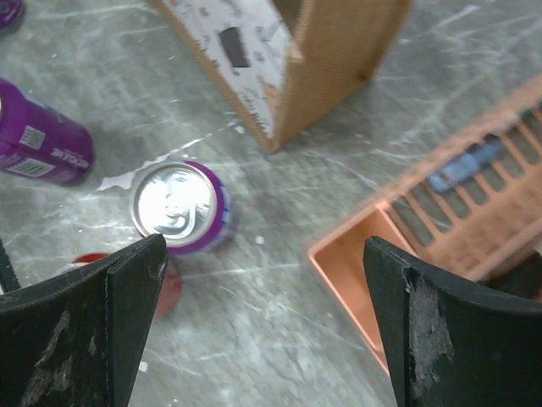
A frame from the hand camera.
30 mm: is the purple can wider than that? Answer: Yes.
